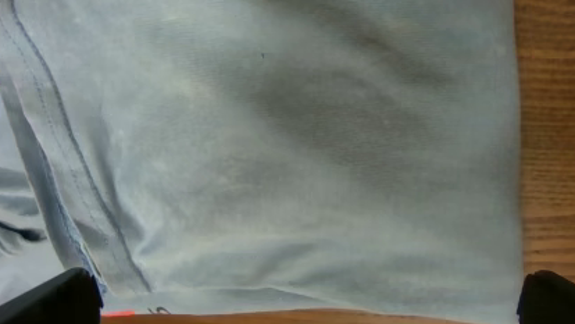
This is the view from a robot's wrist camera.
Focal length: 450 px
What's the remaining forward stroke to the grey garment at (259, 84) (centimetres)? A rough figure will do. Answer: The grey garment at (259, 84): 11 cm.
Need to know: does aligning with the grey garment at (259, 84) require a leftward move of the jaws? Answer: Yes.
